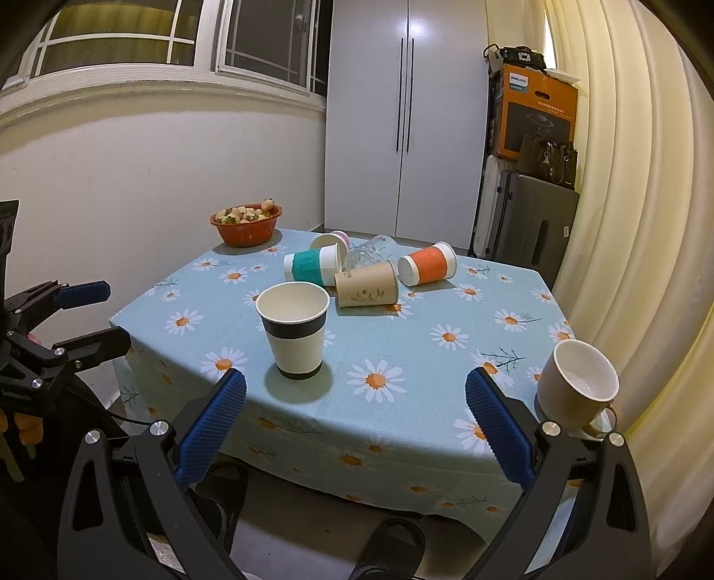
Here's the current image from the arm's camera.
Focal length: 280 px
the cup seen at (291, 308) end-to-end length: 4 in.
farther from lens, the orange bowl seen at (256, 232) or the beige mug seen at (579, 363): The orange bowl.
